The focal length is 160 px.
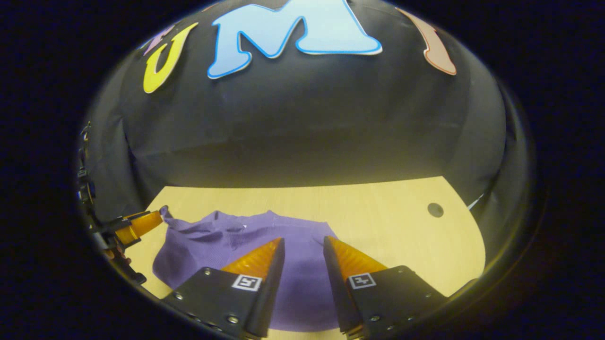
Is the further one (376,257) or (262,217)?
(262,217)

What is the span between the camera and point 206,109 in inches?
10.71

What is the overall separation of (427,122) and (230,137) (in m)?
0.473

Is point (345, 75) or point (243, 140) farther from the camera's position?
point (243, 140)

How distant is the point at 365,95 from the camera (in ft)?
0.777

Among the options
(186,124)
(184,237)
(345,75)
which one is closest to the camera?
(345,75)

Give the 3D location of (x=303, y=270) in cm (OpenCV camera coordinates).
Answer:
(0.0, 17.9, 20.1)

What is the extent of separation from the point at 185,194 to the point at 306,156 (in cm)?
45.2

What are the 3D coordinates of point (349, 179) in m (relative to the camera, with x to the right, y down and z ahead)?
(0.118, 0.015, 0.382)

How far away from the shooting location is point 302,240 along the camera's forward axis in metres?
0.255

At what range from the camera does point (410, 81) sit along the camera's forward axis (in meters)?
0.197

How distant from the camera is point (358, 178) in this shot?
378 mm

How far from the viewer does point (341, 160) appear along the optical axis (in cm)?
34.5

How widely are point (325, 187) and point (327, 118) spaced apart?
20.4cm

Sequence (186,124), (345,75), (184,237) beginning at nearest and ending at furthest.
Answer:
(345,75)
(184,237)
(186,124)

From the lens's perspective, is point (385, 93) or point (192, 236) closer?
point (385, 93)

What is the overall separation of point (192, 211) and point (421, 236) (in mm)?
588

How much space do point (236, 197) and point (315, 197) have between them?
8.67 inches

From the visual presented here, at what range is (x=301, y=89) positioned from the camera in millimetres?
241

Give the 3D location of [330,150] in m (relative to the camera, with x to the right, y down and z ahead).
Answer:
(0.059, -0.059, 0.327)

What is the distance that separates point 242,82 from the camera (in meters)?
0.233

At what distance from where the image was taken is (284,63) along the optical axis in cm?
20.6

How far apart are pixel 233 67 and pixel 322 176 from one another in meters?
0.359
